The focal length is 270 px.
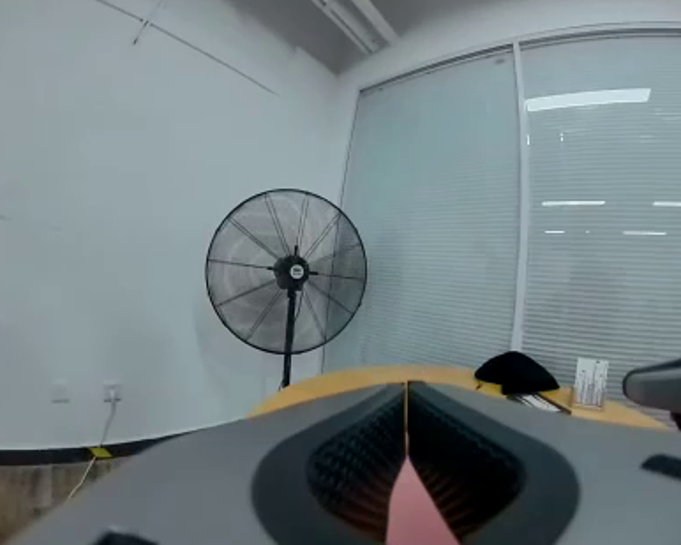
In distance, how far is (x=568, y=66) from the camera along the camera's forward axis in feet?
2.40

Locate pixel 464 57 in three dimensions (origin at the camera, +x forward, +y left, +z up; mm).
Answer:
(1106, -634, 1209)

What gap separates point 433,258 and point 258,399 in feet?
4.24

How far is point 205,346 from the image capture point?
1.35 m

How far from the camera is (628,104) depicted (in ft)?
1.85

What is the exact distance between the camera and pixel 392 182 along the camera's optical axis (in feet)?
4.51

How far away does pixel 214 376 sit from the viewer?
137.2 cm

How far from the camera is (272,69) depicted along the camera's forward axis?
145.0 cm

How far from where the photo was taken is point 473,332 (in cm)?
101.2

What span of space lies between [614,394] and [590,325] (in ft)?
0.93

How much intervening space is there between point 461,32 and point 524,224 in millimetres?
1276

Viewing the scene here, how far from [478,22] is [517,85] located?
0.60 metres

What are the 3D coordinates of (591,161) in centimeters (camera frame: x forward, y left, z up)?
(69.9, -96.6, 44.1)

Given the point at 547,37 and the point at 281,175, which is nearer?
the point at 547,37

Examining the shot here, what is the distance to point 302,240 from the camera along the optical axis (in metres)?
1.28

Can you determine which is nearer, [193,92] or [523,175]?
[523,175]

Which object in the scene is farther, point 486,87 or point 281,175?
point 281,175

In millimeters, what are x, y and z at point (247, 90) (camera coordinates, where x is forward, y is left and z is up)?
(1371, 581, 1036)

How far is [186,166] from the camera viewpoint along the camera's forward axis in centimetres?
122.0

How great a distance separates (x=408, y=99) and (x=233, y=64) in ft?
3.42

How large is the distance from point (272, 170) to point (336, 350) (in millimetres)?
1120

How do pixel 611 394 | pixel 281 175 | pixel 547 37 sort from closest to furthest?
pixel 611 394 → pixel 547 37 → pixel 281 175

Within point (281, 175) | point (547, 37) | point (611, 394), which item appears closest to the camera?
point (611, 394)
